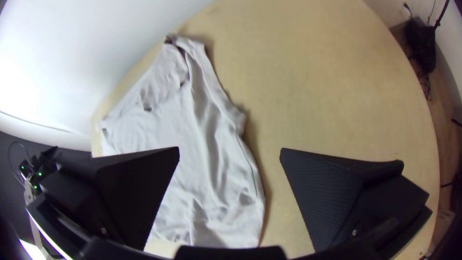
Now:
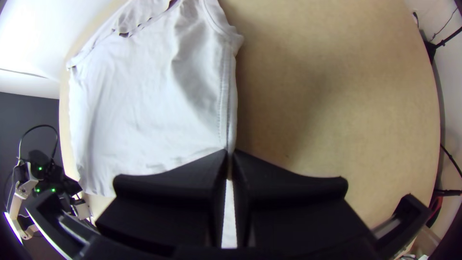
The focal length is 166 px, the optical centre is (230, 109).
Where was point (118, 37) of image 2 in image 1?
[143, 110]
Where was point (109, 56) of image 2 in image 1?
[138, 126]
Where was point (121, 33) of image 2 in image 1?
[145, 108]
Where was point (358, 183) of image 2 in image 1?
hidden
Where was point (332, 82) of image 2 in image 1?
[315, 137]
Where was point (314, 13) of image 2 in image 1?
[296, 78]
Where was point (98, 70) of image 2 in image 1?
[130, 138]
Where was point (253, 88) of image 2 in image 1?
[255, 153]
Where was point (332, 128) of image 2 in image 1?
hidden
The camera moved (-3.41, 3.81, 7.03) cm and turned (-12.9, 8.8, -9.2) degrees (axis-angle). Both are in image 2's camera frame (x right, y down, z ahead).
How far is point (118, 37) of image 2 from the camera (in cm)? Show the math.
Same point in image 1: (143, 110)
Lens distortion: too large to triangulate
Estimated depth ≈ 29.1 cm
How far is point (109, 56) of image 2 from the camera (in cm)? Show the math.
Same point in image 1: (138, 126)
Lens distortion: too large to triangulate
Estimated depth ≈ 29.7 cm
